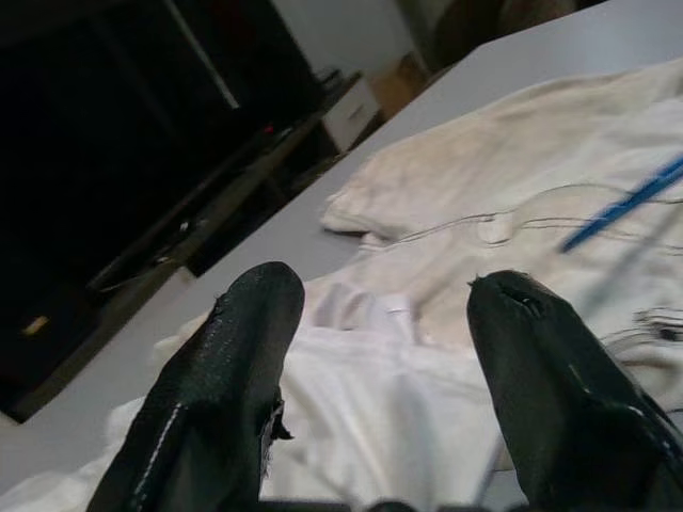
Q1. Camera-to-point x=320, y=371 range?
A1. 24 cm

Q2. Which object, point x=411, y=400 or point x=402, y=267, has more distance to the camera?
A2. point x=402, y=267

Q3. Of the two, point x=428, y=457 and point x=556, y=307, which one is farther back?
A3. point x=428, y=457

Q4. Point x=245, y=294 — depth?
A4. 8 cm

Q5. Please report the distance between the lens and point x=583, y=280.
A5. 22 cm

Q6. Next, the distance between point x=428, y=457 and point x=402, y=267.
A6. 17 cm

